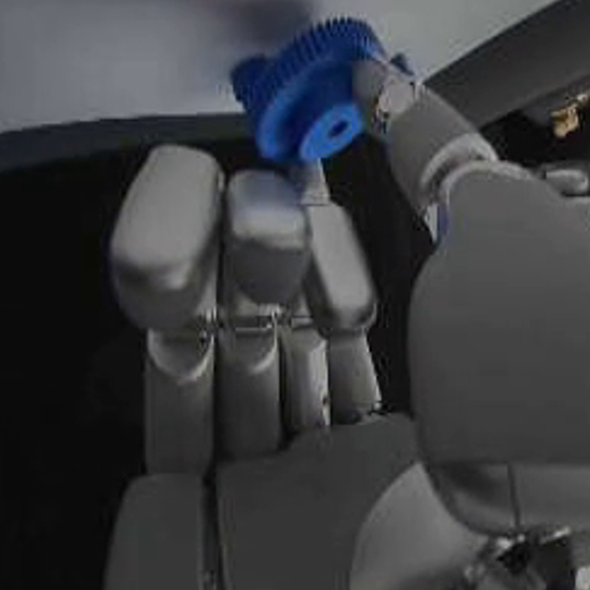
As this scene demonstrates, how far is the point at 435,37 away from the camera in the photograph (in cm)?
16.3

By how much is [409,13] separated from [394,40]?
0.02 metres

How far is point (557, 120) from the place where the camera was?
1.41 m

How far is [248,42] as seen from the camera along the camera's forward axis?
0.413ft

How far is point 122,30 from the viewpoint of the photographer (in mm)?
93

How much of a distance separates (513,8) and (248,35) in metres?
0.17

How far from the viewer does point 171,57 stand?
11.8 centimetres

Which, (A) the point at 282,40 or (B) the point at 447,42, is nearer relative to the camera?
(A) the point at 282,40

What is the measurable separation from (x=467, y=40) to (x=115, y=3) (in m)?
0.21

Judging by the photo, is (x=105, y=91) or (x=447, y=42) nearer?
(x=105, y=91)

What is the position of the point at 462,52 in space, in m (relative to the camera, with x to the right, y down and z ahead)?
(0.120, -0.145, 0.191)

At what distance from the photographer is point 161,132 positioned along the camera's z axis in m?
0.18

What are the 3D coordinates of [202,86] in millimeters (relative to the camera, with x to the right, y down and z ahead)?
(-49, -79, 147)

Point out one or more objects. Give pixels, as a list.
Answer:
- blue gear [311, 95]

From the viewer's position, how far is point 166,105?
5.93 inches

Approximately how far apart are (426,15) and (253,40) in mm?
95

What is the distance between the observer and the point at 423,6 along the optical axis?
0.426ft

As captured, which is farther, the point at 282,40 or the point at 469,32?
the point at 469,32
